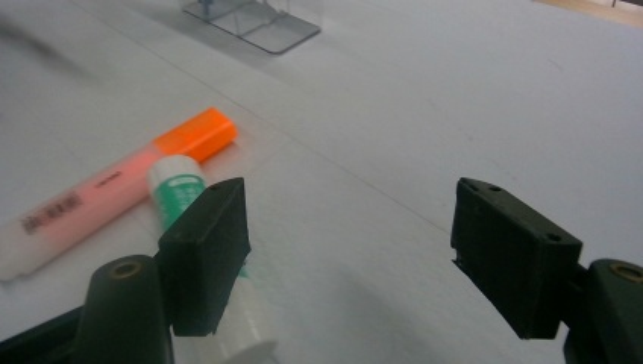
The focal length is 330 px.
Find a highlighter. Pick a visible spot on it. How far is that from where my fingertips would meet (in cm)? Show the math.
Where the fingertips would meet: at (347, 200), depth ≈ 11.2 cm
Highlighter: at (52, 228), depth ≈ 14.2 cm
Ahead = object depth - fingertip depth = 14.2 - 11.2 = 3.0 cm
Right of the fingertips ≈ -12.5 cm
Down from the fingertips ≈ 1.4 cm
Straight-line distance = √(ahead² + right² + down²) = √(3.0² + (-12.5)² + 1.4²) = 12.9 cm
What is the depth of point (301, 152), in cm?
19.2
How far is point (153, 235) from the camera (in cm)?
15.6
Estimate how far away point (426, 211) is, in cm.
16.7
